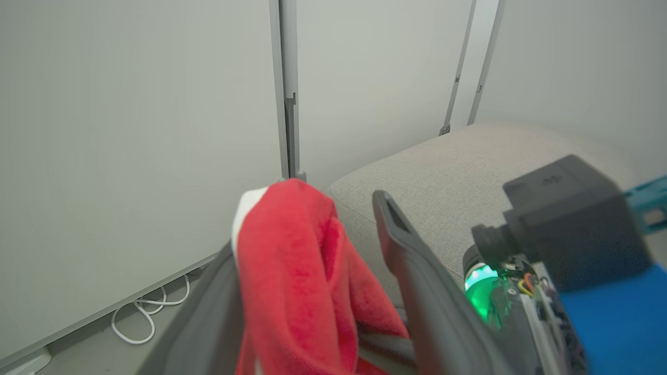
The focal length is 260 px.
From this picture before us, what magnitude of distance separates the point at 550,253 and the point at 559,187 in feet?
0.065

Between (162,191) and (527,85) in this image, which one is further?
(527,85)

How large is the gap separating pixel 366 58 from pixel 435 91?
1.861 feet

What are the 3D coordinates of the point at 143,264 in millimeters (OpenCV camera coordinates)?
(-469, 204, 610)

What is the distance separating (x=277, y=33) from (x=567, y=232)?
28.55 inches

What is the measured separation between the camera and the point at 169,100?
1.729 feet

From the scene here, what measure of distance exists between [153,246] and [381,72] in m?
0.907

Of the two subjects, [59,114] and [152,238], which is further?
[152,238]

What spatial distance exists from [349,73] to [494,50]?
0.853 m

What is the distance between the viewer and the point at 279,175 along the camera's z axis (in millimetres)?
808

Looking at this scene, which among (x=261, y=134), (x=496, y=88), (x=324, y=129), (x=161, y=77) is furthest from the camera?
(x=496, y=88)

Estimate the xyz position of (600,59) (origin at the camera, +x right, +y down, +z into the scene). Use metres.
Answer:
(0.994, -0.457, 0.883)

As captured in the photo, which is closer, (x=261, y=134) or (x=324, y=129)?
(x=261, y=134)

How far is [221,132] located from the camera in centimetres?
63.1

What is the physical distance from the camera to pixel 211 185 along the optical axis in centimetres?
66.3

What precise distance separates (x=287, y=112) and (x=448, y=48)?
0.929 meters

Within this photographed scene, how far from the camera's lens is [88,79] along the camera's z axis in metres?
0.427

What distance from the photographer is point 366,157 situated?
1095mm

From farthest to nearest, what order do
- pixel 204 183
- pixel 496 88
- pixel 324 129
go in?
pixel 496 88, pixel 324 129, pixel 204 183

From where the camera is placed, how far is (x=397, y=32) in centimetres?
91.7

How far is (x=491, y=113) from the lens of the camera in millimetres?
1306

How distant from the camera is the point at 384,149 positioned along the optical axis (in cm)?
117.2

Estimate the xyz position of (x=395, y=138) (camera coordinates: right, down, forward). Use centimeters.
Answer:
(29.3, -20.4, 119.4)
